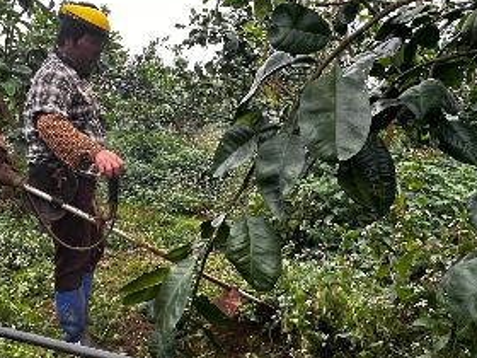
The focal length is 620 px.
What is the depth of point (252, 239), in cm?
102.4
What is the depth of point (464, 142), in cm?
112.5
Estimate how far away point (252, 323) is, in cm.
306.4
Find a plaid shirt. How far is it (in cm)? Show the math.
Pixel: (60, 101)
Edges: (46, 159), (68, 65)
Apparent span = sqrt((68 - 46)^2 + (159 - 65)^2) = 97 px
Actual span: about 44.9 cm
Distance = focal length * actual span / apparent span = 620 * 44.9 / 97 = 287.0 cm
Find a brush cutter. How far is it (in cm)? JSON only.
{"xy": [9, 176], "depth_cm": 281.6}
